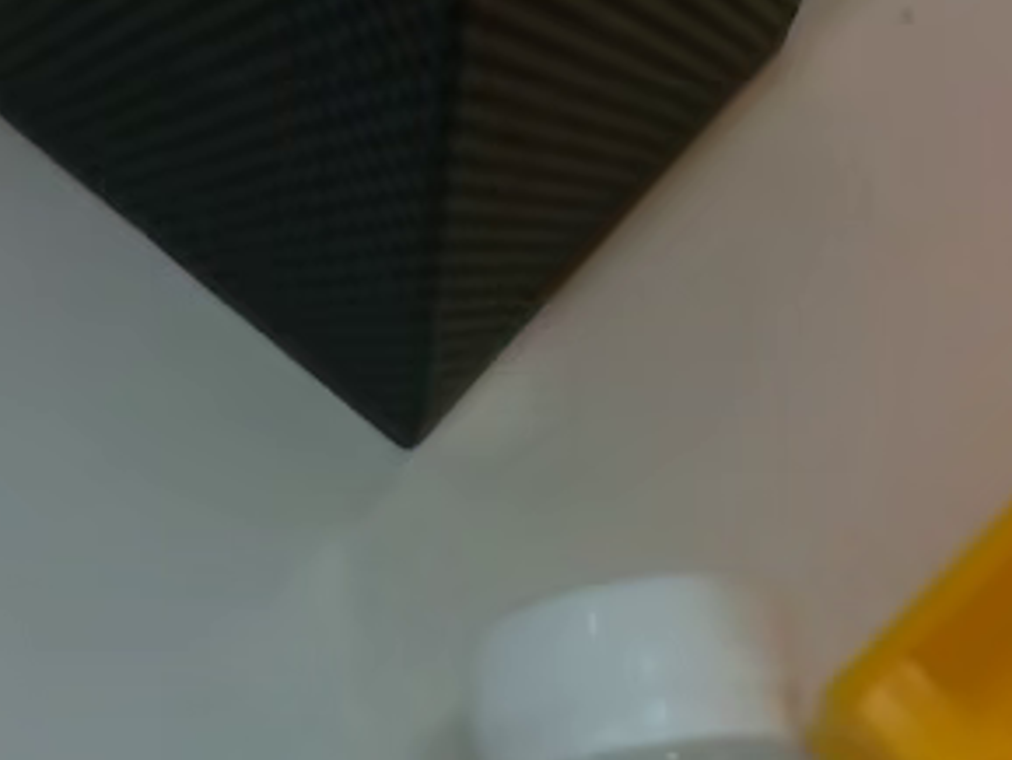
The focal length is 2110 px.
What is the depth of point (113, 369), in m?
0.250
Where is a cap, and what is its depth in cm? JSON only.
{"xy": [635, 663], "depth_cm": 20.0}
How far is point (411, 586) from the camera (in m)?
0.244
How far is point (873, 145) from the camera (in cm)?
25.5
